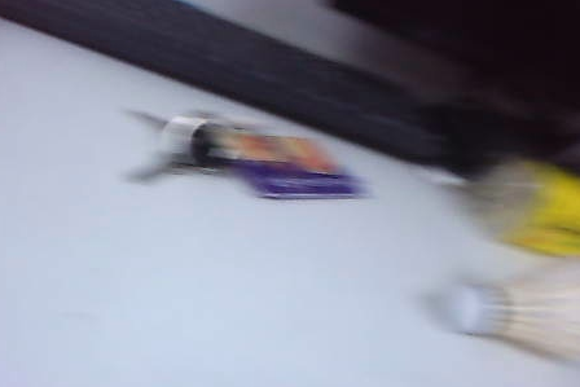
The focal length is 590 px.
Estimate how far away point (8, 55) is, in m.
0.363
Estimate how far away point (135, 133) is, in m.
0.354
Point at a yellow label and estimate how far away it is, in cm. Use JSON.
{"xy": [579, 215], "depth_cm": 44.2}
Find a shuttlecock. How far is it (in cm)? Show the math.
Location: (567, 312)
Endpoints: (537, 272), (537, 350)
Size in pixels = 350 − 272 = 78 px
Physical size ≈ 4.4 cm
Depth = focal length × physical size / size in pixels = 590 × 4.4 / 78 = 33.3 cm
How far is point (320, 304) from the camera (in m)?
0.301
